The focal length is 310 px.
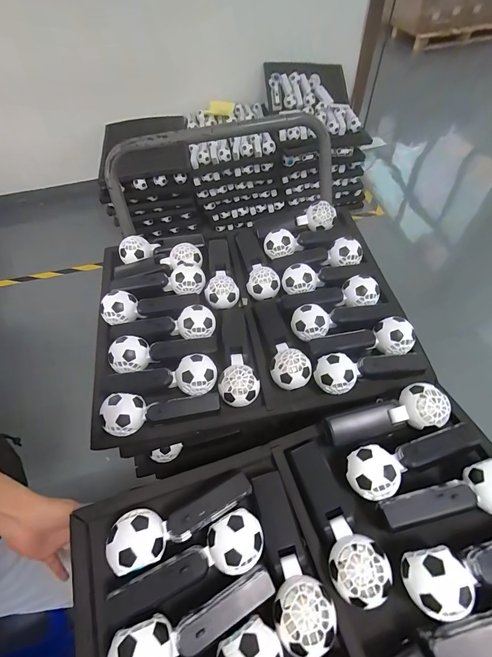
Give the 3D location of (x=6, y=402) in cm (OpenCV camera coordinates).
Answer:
(-128.3, 39.4, 165.4)

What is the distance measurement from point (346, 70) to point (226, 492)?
245.6cm

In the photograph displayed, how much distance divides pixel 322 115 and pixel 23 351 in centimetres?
207.8

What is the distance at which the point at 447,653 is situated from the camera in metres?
0.289

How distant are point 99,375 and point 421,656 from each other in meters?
0.511

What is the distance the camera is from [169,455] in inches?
21.76

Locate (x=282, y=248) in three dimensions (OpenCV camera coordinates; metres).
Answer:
(0.073, -0.159, 0.618)

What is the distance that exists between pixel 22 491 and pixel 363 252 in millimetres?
649

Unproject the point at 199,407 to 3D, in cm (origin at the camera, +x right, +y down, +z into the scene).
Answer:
(-6.9, 11.7, 45.7)

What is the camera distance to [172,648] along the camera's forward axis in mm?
305

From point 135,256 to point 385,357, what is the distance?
0.501m

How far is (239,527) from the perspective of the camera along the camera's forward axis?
0.348m

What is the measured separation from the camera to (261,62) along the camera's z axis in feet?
5.760

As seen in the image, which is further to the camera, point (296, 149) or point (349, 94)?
point (349, 94)

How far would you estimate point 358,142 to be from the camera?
1.577 meters

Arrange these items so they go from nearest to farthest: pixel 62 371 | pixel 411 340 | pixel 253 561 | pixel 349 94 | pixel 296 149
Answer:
pixel 253 561 → pixel 411 340 → pixel 296 149 → pixel 62 371 → pixel 349 94

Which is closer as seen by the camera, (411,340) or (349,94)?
(411,340)

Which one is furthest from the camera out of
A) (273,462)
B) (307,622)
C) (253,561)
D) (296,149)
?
(296,149)

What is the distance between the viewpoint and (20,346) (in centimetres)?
167.7

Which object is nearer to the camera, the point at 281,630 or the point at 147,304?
the point at 281,630

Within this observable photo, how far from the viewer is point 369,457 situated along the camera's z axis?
14.99 inches

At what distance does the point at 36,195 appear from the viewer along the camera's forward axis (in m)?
1.802

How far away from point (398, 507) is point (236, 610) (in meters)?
0.210
